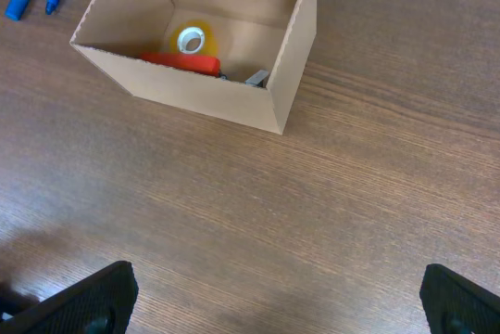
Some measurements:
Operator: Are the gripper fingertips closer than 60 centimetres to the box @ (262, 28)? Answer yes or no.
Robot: yes
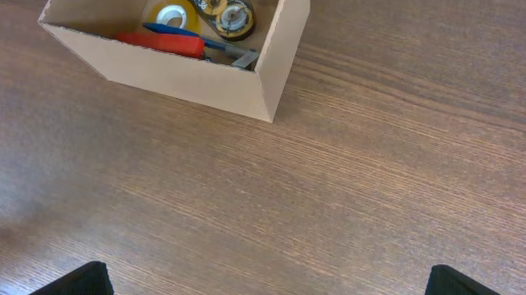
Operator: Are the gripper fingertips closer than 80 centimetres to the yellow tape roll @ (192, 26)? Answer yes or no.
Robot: yes
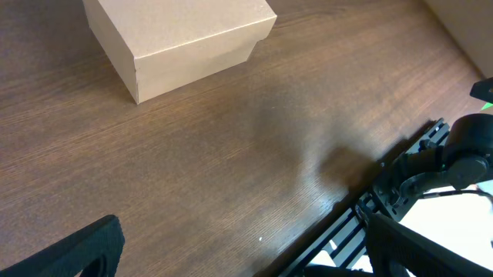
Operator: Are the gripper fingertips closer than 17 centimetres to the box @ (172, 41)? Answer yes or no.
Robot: no
